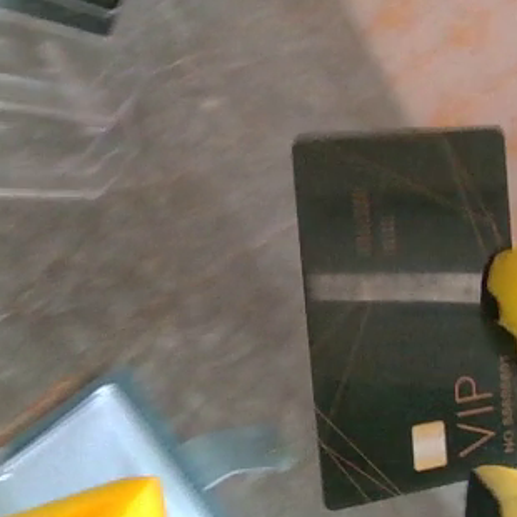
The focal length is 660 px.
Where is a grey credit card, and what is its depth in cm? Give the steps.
Pixel: (404, 210)
Opposite edges: (397, 132), (423, 488)
Size in the image = sqrt((423 - 397)**2 + (488 - 132)**2) = 357 px
Real size ~ 8.3 cm
Depth = focal length * real size / size in the image = 660 * 8.3 / 357 = 15.3 cm
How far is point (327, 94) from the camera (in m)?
0.574
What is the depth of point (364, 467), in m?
0.149
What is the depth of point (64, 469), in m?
0.223
